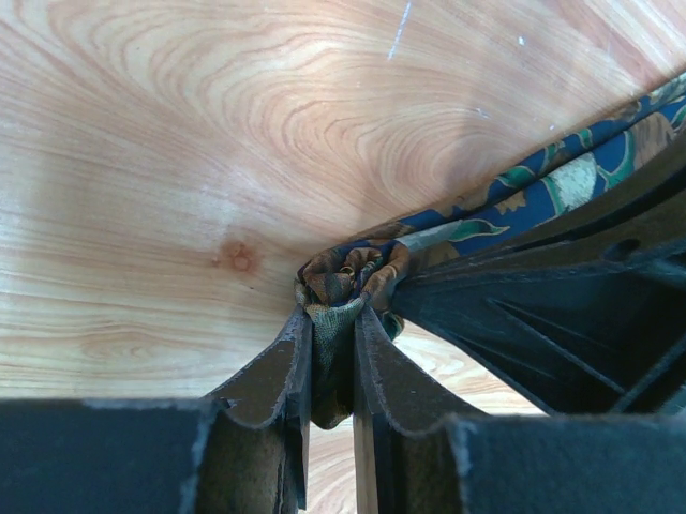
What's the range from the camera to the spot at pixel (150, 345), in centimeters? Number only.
14.8
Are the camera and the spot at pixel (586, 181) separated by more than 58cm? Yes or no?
no
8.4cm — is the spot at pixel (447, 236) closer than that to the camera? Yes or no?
no
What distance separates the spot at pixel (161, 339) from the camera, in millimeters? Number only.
149
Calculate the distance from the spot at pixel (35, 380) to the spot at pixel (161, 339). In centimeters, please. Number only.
3.6
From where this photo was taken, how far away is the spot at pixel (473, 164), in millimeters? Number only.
210
